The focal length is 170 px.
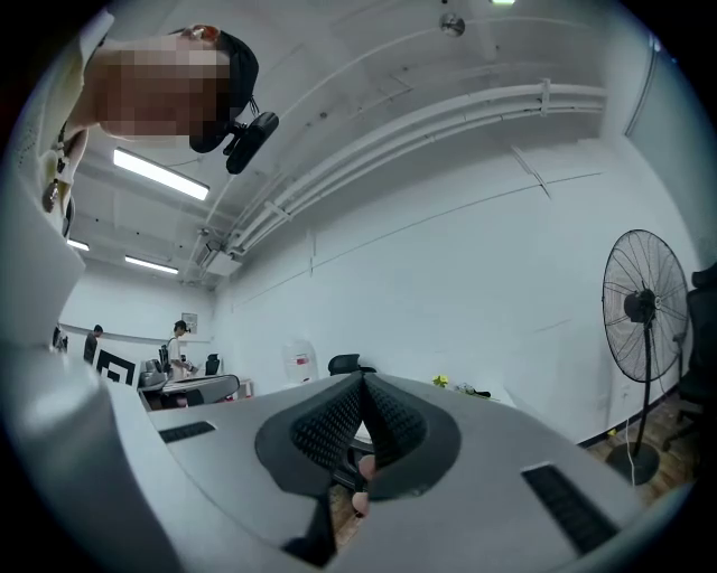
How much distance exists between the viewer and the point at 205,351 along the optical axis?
3884 mm

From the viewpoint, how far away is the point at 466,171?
136.7 centimetres

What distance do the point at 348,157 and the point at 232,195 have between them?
2.33 meters

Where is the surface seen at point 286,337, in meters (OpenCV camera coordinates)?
(-0.963, 0.672, 2.172)

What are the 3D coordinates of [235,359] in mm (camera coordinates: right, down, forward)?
(-2517, 1493, 2951)

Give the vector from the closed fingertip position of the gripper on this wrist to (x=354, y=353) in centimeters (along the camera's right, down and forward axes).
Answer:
(-1.9, 57.4, 147.4)

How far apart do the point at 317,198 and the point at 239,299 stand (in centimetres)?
288.1

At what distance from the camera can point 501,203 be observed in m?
1.14

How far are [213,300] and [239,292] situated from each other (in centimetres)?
228.7

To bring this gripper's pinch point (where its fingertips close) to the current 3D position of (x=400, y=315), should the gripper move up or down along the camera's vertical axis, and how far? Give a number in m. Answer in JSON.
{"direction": "down", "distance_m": 0.181}

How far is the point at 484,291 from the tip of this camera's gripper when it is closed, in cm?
139.6

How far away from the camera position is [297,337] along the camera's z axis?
6.635 feet

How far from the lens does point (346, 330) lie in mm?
1684

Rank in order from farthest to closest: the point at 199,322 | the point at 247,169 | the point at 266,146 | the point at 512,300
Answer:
the point at 199,322, the point at 247,169, the point at 266,146, the point at 512,300

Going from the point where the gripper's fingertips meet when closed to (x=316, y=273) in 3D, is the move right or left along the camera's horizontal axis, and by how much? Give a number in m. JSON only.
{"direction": "left", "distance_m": 0.508}

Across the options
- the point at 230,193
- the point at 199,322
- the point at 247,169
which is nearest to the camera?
the point at 247,169

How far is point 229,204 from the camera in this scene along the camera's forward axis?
2.52 meters

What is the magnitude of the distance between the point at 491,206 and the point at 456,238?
18.03 inches

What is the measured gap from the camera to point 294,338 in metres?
1.92

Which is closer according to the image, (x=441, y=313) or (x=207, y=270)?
(x=441, y=313)

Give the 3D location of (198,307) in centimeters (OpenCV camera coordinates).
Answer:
(-481.7, 58.7, 407.3)

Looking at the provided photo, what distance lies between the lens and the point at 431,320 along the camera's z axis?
4.211 ft

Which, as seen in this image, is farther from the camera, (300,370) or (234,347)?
(234,347)

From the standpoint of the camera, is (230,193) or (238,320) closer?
(230,193)

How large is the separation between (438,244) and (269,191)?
7.629 ft

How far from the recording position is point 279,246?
2797 mm

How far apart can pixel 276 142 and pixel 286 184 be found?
0.63 meters
